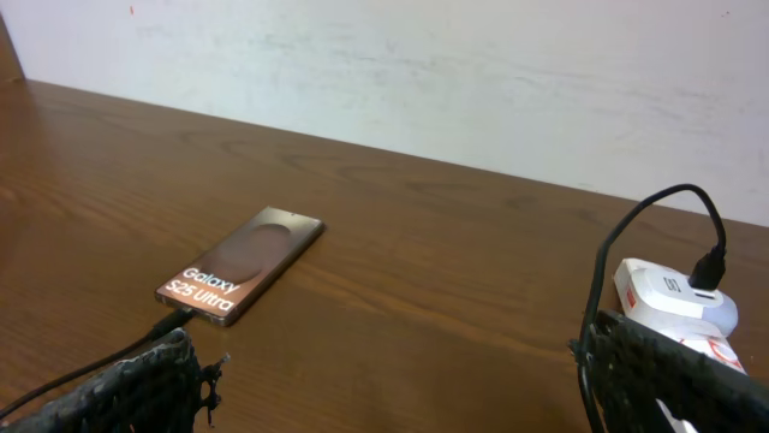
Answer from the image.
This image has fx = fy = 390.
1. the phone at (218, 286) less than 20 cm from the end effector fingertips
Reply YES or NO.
NO
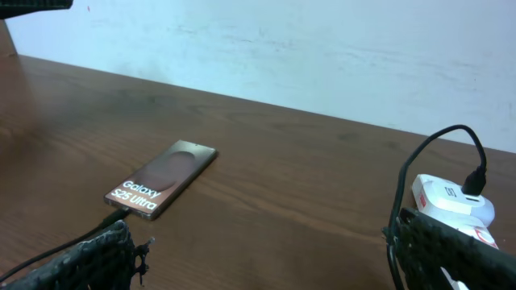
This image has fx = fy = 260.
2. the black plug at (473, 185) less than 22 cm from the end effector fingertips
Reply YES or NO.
NO
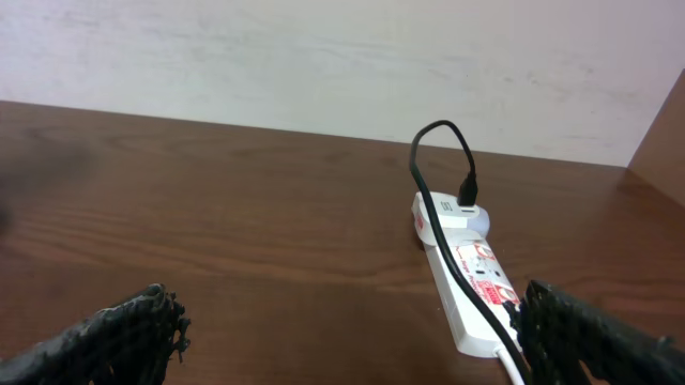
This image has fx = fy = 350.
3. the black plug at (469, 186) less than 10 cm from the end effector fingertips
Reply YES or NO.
NO
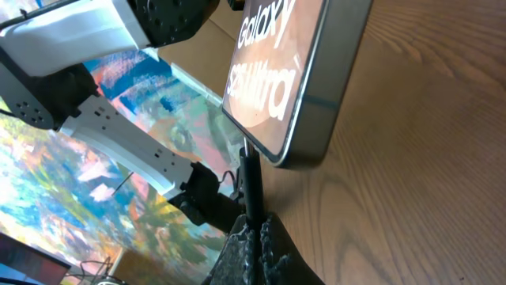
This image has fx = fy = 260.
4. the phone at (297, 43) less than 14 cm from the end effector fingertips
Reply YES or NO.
YES
